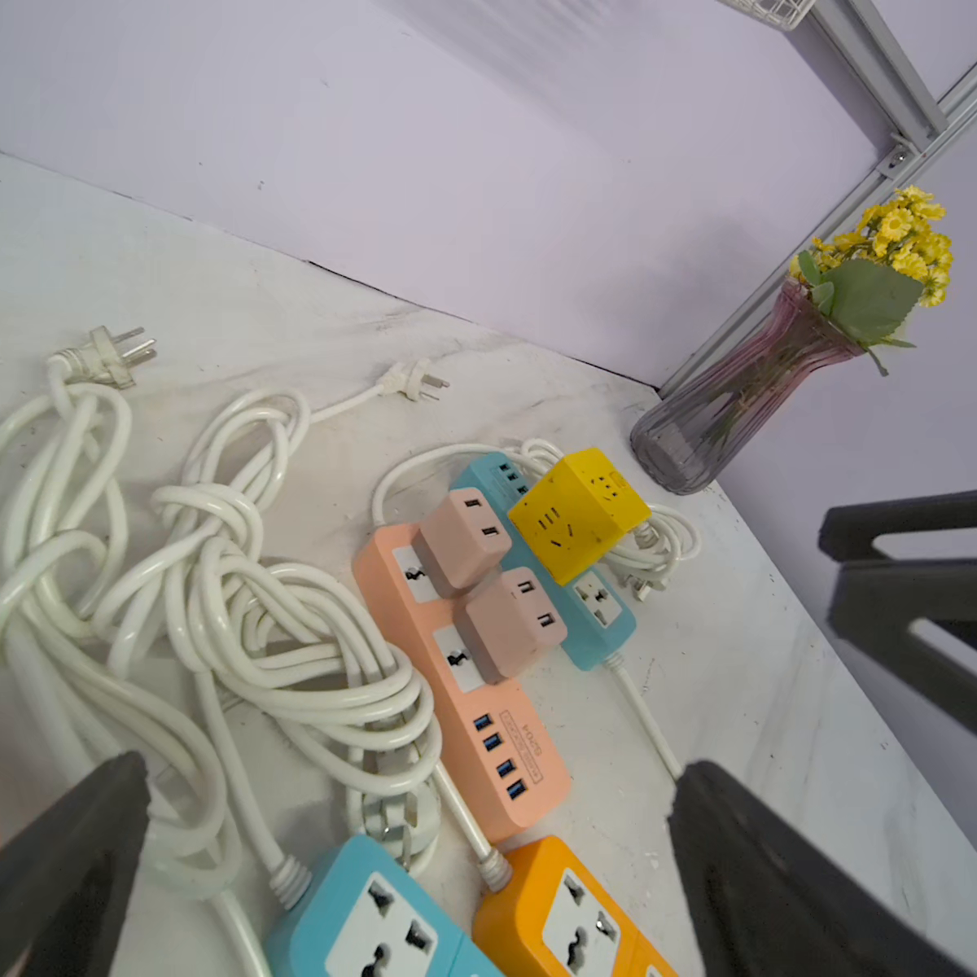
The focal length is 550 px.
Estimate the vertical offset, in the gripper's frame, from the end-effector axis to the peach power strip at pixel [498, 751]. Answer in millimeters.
You'd move 149mm down.
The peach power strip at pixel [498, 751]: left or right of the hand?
Right, as far as I can tell.
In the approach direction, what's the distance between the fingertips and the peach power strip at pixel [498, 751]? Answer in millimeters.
126mm in the pointing direction.
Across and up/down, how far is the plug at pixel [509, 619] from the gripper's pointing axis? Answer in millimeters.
Move the gripper 48mm right and 104mm down.
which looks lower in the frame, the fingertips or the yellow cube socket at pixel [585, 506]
In the frame, the fingertips appear lower than the yellow cube socket at pixel [585, 506].
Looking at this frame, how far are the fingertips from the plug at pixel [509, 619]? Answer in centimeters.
Something like 20.2cm.
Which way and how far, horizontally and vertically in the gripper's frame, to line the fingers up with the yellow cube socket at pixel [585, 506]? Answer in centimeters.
Shift 10.9cm right and 8.8cm down.
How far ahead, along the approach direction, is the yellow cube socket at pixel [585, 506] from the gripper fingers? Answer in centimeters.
25.2cm along the approach axis.
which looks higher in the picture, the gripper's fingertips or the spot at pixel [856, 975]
The gripper's fingertips are higher in the picture.
